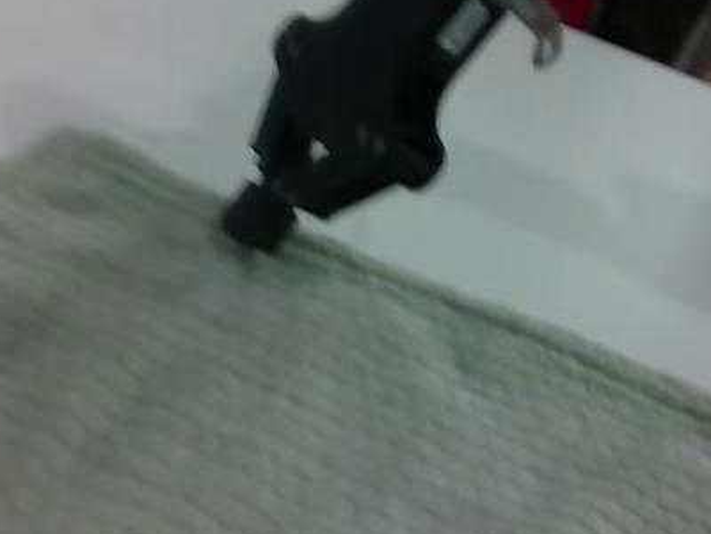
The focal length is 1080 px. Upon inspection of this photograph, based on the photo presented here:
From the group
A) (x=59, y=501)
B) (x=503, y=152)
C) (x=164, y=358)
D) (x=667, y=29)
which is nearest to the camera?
(x=59, y=501)

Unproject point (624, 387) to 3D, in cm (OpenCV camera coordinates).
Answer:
(8.8, 3.9, 36.1)

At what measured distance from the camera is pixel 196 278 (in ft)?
1.131

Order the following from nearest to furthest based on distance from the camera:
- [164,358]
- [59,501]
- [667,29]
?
[59,501] → [164,358] → [667,29]

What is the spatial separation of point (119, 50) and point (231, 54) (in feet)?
0.187

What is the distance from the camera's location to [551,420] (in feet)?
1.111

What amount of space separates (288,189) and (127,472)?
0.366 ft

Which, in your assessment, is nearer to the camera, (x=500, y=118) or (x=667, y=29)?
(x=500, y=118)

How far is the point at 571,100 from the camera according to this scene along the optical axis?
0.594m

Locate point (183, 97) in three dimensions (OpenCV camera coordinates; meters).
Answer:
(-0.073, -0.072, 0.454)

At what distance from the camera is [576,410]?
34.6 cm

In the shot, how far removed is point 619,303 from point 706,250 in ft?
0.282

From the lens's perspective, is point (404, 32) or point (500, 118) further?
point (500, 118)

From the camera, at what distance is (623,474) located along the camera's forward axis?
327 millimetres

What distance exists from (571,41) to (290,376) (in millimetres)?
431

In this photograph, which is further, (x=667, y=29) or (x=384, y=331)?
(x=667, y=29)

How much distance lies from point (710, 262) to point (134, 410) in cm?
28.5

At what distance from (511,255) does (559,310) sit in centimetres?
3.5

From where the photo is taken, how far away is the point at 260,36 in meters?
0.538

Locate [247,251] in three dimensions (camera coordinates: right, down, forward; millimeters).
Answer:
(-36, -5, 366)

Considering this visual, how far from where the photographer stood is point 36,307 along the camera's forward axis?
1.017 feet

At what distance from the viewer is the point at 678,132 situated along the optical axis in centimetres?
60.1

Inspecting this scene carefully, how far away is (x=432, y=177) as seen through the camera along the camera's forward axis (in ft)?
1.071
